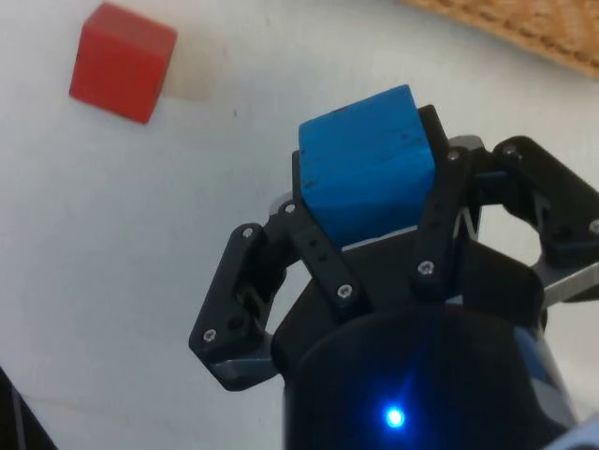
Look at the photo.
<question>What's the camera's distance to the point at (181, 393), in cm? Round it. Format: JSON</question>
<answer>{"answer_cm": 61}</answer>
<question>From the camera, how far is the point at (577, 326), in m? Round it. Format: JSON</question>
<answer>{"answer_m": 0.55}</answer>
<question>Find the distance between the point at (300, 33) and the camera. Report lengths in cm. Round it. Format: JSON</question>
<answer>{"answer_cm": 38}</answer>
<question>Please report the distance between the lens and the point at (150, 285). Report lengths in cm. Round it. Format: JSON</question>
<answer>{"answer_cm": 52}</answer>
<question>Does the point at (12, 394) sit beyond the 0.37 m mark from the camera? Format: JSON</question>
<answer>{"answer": true}</answer>
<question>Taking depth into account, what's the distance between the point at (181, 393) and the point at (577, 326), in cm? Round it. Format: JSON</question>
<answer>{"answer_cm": 41}</answer>
